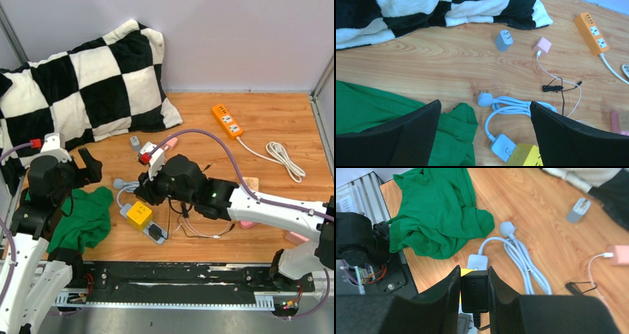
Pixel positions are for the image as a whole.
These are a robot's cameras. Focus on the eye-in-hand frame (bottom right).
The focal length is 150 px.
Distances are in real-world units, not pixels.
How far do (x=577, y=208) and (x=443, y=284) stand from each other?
1.157 ft

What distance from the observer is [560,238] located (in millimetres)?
355

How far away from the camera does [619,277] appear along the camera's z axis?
31.4cm

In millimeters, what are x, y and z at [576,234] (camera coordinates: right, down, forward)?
(229, -39, 354)

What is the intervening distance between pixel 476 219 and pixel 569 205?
242 millimetres

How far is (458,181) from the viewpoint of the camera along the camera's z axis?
1.393 ft

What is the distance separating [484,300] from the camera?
0.125 meters

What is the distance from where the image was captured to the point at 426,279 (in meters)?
0.357

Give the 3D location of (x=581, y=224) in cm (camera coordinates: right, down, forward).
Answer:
(24.5, -6.2, 35.9)

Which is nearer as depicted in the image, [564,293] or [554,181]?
[564,293]

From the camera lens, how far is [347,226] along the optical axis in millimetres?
259

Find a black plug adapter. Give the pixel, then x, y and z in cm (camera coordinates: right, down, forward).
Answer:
[475, 293], at (-0.5, 3.6, 12.5)

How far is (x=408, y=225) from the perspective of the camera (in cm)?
34.5

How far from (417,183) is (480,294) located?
0.421m

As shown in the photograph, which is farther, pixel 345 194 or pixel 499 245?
pixel 345 194

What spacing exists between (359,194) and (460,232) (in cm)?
37.9

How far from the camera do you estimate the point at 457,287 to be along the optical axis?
111mm

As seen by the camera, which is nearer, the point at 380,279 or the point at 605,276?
the point at 605,276
